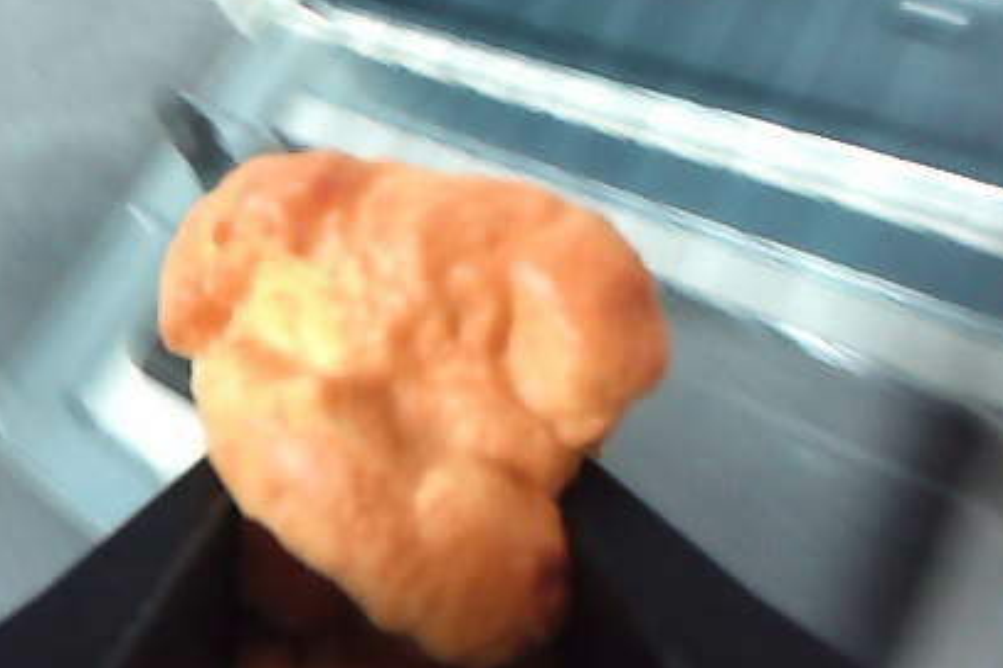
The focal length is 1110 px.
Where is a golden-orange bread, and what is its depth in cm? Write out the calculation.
Location: (412, 343)
Edges: (161, 289), (576, 459)
Size in pixels = √((576 - 161)² + (459 - 289)²) = 448 px
Actual size ≈ 4.2 cm
Distance = focal length × actual size / size in pixels = 1110 × 4.2 / 448 = 10.4 cm
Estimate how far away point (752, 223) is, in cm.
31.6
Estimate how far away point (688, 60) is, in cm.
33.0
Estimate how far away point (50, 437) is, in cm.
38.9
